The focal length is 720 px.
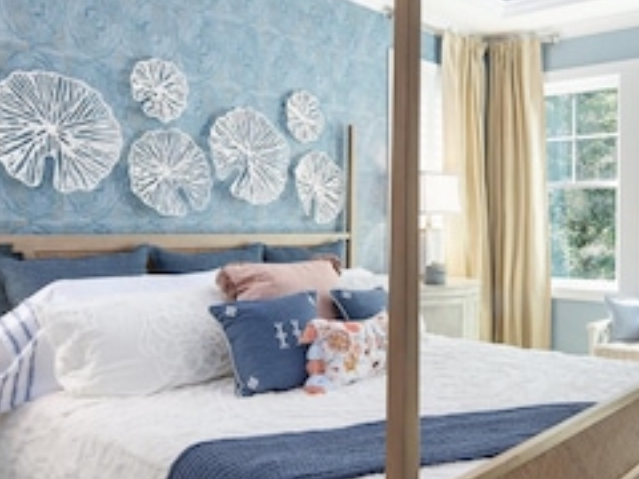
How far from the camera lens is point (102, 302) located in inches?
105

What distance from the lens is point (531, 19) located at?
4735mm

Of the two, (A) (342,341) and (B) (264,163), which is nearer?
(A) (342,341)

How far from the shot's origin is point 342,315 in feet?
9.91

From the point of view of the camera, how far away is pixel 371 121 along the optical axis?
14.7ft

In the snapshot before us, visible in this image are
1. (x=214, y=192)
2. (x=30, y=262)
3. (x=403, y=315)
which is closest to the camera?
(x=403, y=315)

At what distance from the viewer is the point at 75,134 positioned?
3.17 meters

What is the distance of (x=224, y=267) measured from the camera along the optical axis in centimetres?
323

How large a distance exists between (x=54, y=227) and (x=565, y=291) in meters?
3.40

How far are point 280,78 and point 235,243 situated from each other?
3.17 ft

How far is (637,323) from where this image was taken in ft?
14.1

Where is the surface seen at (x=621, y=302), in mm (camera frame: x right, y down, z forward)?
(1968, 407, 4385)

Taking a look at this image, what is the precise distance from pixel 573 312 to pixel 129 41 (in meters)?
3.40

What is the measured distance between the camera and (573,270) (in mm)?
5098

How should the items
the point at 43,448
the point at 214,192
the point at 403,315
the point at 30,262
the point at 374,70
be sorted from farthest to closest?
the point at 374,70 > the point at 214,192 > the point at 30,262 > the point at 43,448 > the point at 403,315

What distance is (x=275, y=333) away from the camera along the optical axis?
2.64 meters

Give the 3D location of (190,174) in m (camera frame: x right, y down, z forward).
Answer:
(-0.57, -0.31, 3.56)

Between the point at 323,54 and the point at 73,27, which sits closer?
the point at 73,27

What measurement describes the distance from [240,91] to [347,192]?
88 cm

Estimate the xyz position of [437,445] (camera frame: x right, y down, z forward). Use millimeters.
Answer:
(322, 545, 1871)

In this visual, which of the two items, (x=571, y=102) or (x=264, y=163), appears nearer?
(x=264, y=163)

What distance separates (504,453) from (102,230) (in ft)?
6.93

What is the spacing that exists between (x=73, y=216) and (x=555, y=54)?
3511 mm
